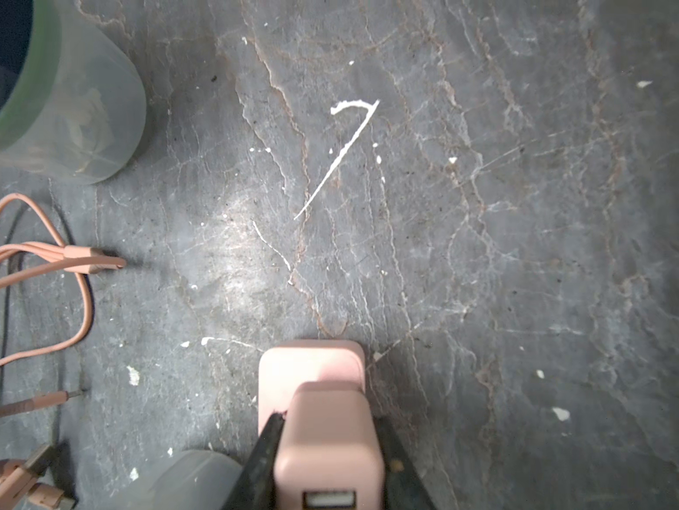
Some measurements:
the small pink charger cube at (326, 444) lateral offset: left 0.2 cm
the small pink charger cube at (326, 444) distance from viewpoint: 6.7 cm
